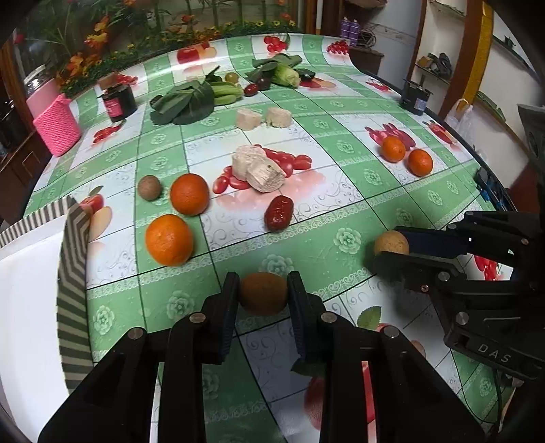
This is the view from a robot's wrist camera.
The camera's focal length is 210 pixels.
> Write the position of the red date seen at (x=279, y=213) relative to the camera as x, y, z, in inches, using the axes x right, y down, z forward.
(0.4, -0.3, 5.6)
